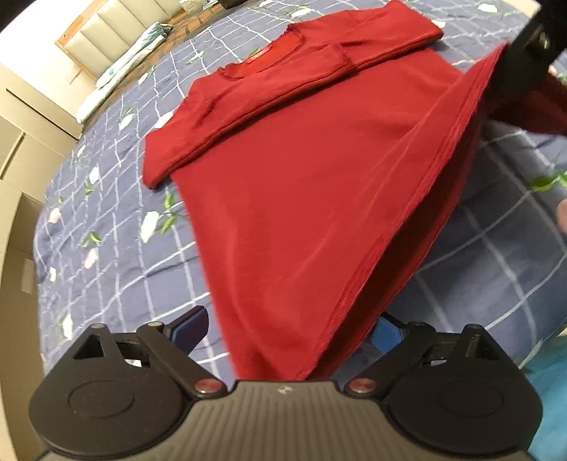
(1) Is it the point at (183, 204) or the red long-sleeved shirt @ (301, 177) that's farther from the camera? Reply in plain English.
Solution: The point at (183, 204) is farther.
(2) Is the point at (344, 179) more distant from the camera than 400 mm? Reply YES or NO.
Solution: NO.
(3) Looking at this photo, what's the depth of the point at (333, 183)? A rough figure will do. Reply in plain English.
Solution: Its depth is about 238 mm.
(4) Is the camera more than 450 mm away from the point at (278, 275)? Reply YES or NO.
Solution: NO.
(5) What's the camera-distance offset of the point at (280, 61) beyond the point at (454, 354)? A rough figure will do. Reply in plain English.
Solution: I'd say 286 mm.
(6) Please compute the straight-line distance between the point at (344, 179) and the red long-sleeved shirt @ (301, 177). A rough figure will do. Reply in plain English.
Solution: The distance is about 44 mm.
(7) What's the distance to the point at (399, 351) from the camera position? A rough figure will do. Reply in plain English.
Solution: Estimated at 74 mm.
